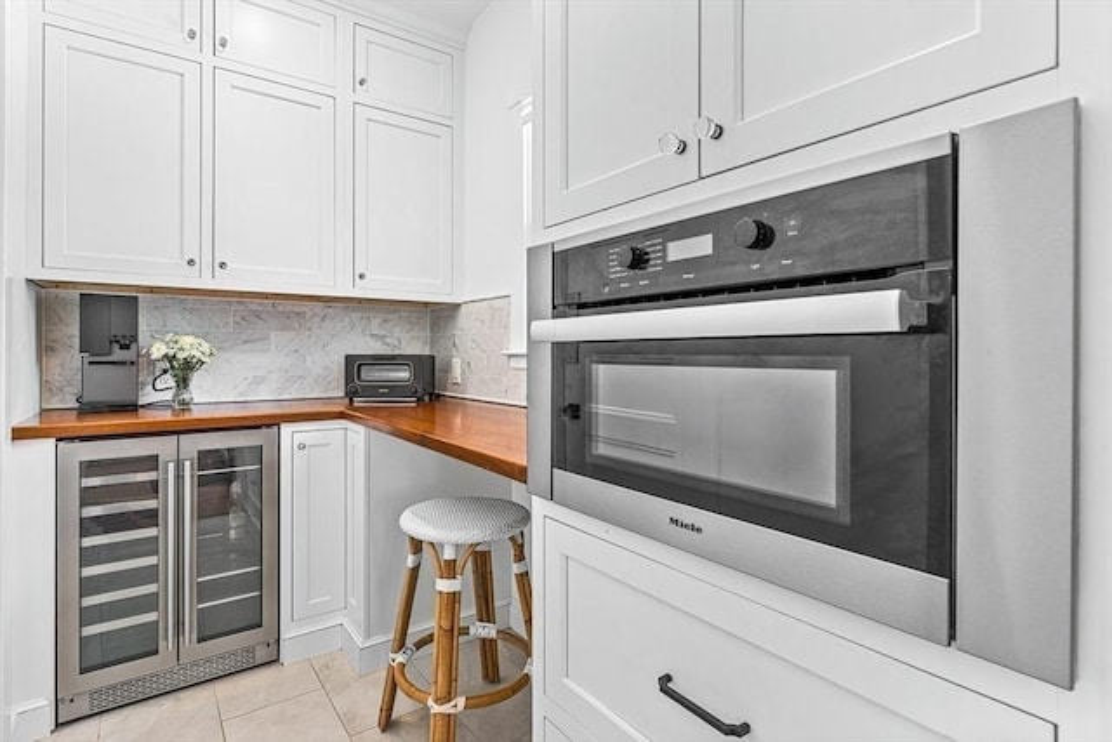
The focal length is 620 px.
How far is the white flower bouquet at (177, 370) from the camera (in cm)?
242.4
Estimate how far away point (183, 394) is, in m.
2.449
